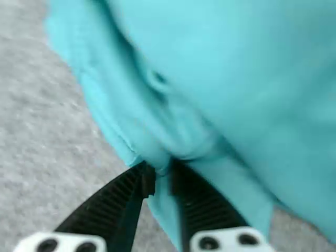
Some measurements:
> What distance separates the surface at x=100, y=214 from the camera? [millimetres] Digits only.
88
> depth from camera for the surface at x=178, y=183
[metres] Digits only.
0.107
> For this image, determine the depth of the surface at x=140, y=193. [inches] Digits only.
4.2
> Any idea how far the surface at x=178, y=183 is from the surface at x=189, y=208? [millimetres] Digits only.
17
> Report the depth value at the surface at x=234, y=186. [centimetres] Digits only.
12.7
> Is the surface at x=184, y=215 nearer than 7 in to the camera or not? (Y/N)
Y
